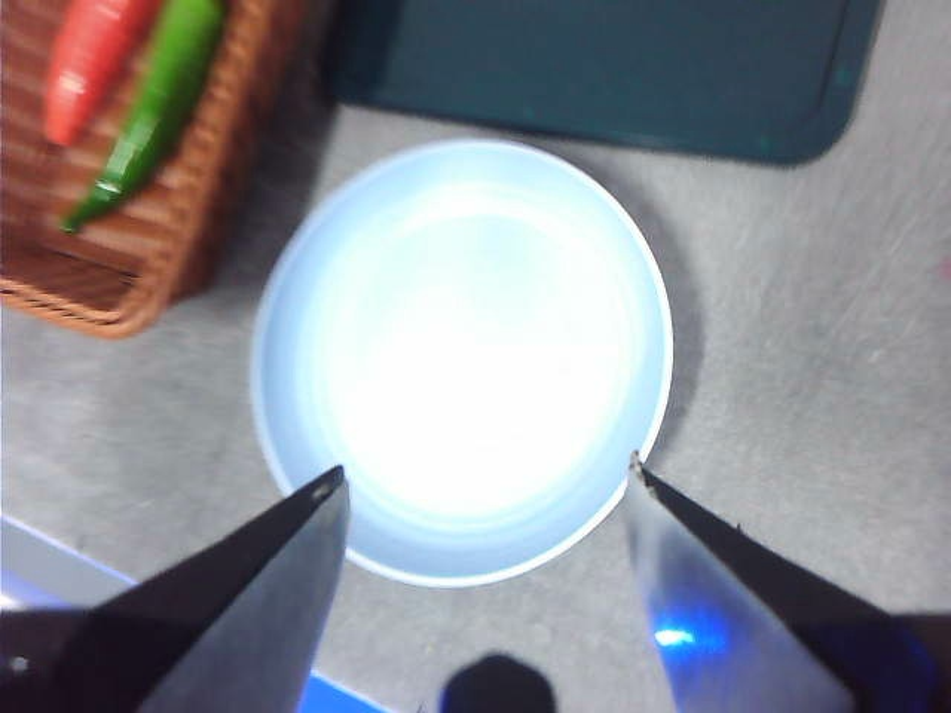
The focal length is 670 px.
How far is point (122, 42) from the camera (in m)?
0.368
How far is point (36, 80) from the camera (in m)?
0.371
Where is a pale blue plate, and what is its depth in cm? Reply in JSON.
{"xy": [462, 354], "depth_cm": 32.2}
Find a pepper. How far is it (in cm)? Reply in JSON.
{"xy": [153, 109], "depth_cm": 35.0}
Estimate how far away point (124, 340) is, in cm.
38.7
